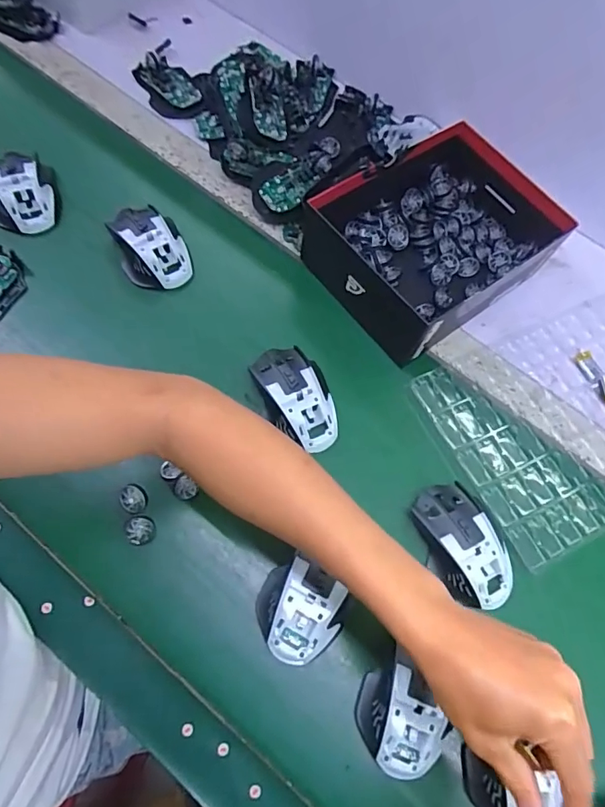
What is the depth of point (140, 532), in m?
0.422
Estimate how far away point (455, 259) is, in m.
0.517
